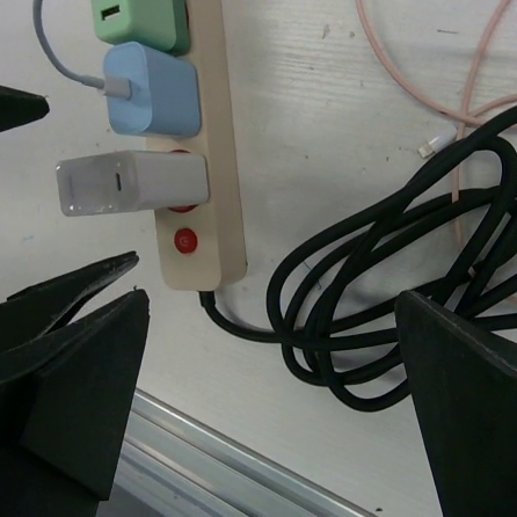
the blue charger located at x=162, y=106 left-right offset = Left by 55 millimeters.
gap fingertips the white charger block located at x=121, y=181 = 107 millimeters.
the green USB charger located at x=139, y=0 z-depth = 215 millimeters.
